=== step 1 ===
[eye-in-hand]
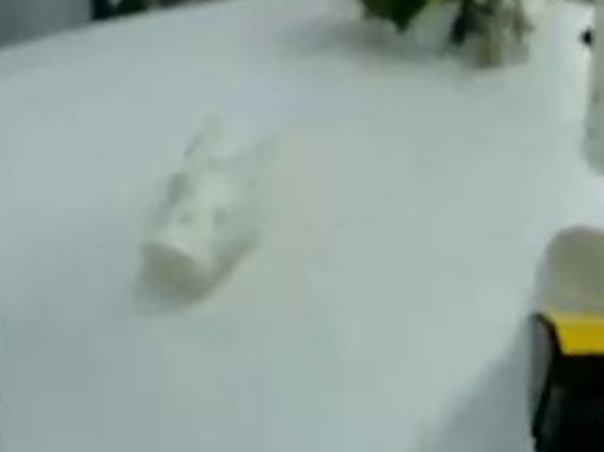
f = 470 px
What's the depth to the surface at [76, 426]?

~25.7 cm

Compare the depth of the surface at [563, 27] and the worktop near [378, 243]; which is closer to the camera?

the worktop near [378, 243]

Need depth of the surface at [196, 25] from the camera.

~97.3 cm

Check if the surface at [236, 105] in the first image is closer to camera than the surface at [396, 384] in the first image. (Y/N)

N

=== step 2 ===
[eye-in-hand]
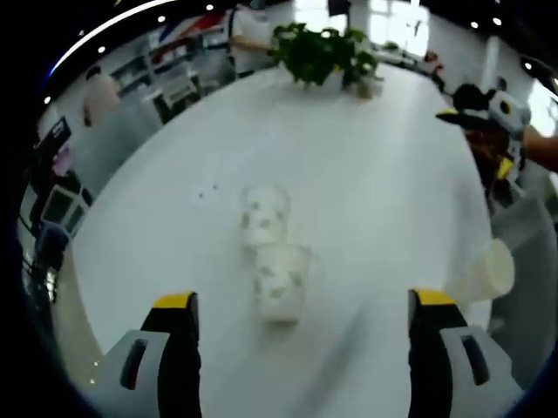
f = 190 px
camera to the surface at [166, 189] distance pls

~36.6 cm

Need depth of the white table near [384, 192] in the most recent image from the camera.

~31.4 cm

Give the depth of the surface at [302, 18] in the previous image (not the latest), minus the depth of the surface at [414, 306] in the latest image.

97.2 cm

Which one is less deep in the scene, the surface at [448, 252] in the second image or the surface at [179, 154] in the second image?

the surface at [448, 252] in the second image

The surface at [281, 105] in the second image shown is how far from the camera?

~55.3 cm

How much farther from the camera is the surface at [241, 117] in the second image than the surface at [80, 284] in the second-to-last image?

17.5 cm

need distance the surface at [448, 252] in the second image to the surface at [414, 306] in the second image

~24.7 cm

